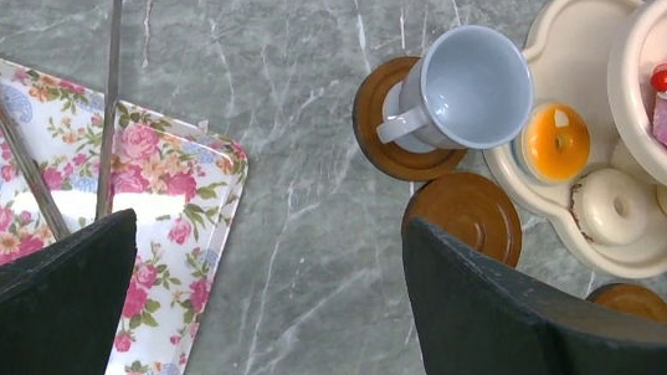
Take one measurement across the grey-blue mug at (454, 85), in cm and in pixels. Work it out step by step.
Physical size ≈ 8.2 cm
Opposite edges: (454, 29), (456, 148)
Apparent size = √((456 − 454)² + (148 − 29)²) = 119 px
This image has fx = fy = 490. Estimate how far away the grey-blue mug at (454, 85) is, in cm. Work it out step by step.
Distance from the camera = focal length × physical size / apparent size = 490 × 8.2 / 119 = 33.8 cm
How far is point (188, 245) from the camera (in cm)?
37.5
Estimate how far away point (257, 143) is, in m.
0.400
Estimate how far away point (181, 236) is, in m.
0.375
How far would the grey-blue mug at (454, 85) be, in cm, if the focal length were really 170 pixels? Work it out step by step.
Distance from the camera = focal length × physical size / apparent size = 170 × 8.2 / 119 = 11.7 cm
